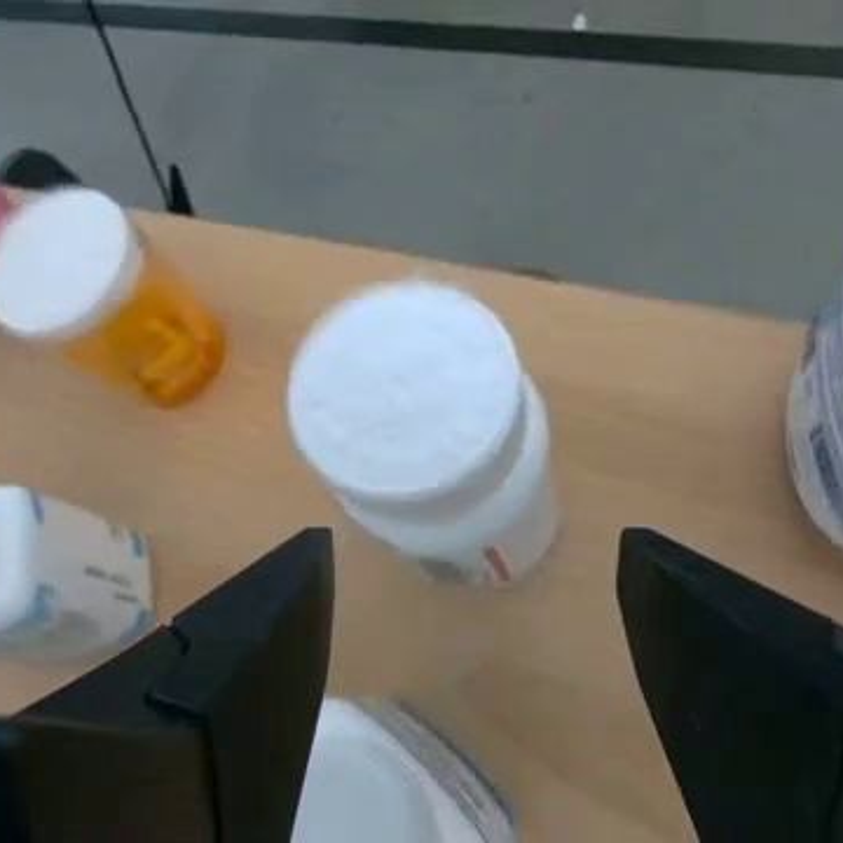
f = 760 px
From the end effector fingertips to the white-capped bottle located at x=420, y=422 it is 4 centimetres.
